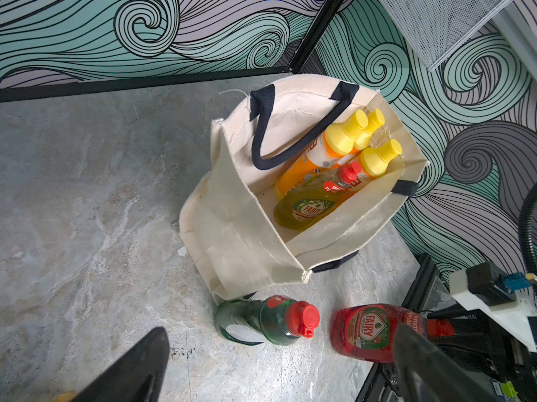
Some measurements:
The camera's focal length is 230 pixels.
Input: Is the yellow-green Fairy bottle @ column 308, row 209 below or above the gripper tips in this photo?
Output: above
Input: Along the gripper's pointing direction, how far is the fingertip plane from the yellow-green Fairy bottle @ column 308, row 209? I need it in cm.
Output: 32.4 cm
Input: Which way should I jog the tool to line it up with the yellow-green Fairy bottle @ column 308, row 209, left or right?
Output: right
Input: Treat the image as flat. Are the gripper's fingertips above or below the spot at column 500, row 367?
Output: above
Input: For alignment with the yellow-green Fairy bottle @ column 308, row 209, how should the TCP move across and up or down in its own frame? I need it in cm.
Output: right: 5.4 cm, down: 11.6 cm
